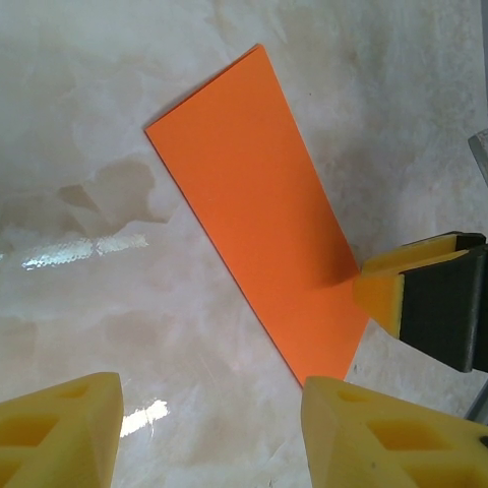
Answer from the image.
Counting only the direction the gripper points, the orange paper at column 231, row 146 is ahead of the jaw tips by 12.3 cm.
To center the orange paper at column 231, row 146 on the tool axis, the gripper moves 0.8 cm right and 3.1 cm up.
